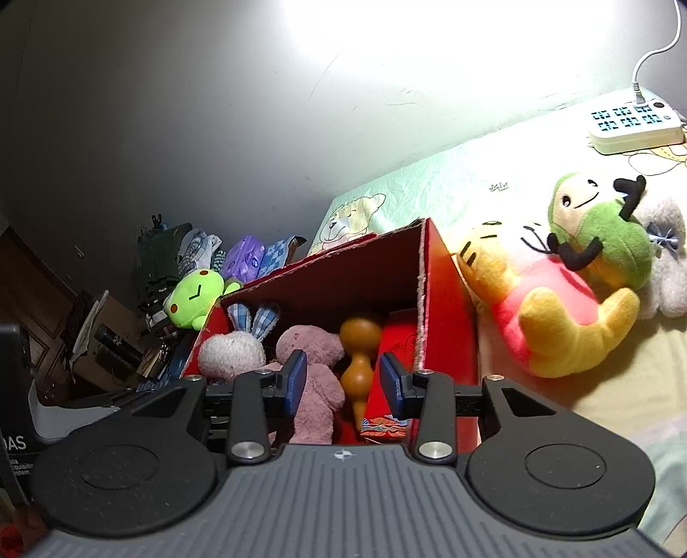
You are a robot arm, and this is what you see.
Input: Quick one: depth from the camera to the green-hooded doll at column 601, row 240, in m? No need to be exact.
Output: 0.18 m
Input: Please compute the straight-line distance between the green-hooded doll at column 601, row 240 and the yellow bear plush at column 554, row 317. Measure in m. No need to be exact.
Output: 0.09 m
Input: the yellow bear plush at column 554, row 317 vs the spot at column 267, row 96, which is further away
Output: the spot at column 267, row 96
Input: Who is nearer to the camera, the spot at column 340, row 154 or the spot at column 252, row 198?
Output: the spot at column 340, row 154
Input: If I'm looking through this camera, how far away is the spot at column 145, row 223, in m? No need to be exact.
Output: 0.99 m
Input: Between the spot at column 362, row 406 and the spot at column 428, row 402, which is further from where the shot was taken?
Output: the spot at column 362, row 406
